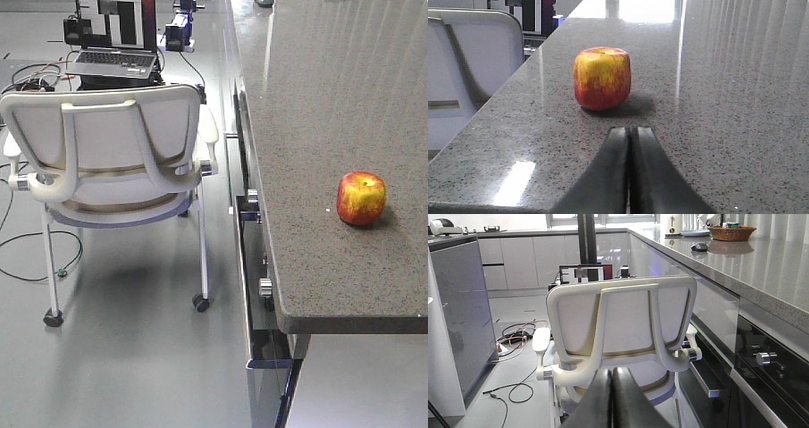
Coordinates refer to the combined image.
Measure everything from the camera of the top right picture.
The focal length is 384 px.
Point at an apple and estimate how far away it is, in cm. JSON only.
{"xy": [602, 79], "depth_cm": 41.9}
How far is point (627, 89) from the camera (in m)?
0.444
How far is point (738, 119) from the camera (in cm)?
44.0
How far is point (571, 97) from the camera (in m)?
0.485
